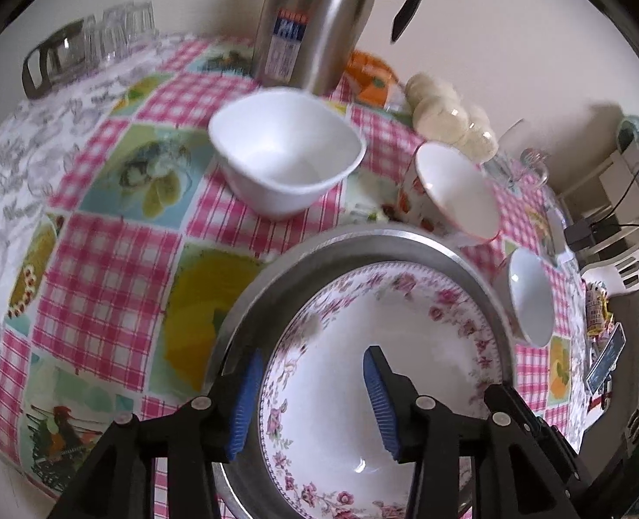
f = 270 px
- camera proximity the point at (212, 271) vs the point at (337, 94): The point at (212, 271).
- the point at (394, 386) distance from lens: 86 mm.
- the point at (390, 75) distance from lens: 329 mm.
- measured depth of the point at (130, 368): 141 mm.
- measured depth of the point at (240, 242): 203 mm.
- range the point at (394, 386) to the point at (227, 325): 81 mm.
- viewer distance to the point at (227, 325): 121 mm.
